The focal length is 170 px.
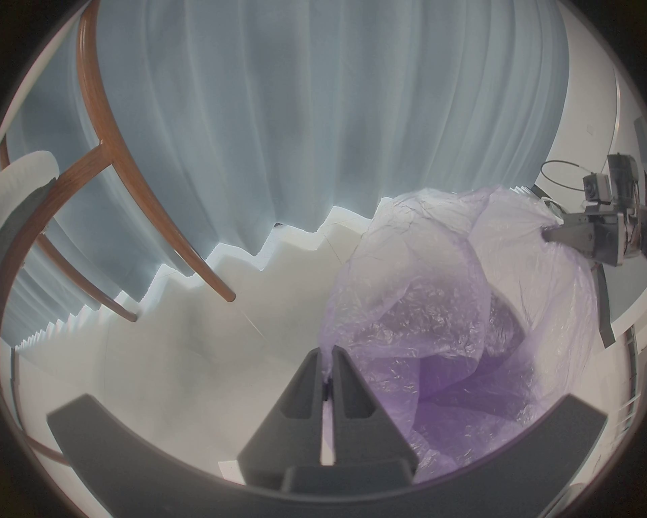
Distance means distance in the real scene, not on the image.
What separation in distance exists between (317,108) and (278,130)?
0.318 ft

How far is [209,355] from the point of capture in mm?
319

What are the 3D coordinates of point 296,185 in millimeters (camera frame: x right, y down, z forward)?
(-67, -183, 409)

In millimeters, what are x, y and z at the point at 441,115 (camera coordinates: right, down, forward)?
(341, -416, 353)

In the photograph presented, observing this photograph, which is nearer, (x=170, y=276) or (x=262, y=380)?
(x=262, y=380)

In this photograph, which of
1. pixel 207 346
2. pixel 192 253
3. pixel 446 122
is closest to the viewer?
pixel 192 253

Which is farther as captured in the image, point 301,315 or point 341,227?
point 341,227

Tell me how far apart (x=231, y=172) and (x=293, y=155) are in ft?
0.45

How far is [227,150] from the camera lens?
275 millimetres

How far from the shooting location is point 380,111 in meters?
0.32

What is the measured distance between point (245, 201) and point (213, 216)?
0.11 metres

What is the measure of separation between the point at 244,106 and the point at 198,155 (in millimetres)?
134

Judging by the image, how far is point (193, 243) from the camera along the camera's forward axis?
415mm

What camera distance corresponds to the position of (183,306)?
391mm

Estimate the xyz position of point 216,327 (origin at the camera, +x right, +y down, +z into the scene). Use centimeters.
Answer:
(-25.4, 16.3, 36.1)

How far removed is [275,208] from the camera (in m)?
0.49

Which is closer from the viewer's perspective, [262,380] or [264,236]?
[262,380]

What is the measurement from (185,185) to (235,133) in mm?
181

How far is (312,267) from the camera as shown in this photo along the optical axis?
1.572 ft

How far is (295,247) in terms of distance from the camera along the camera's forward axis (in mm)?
527

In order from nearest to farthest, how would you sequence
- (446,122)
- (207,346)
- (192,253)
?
(192,253) → (207,346) → (446,122)

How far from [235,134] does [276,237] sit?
12.98 inches

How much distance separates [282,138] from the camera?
0.32 metres
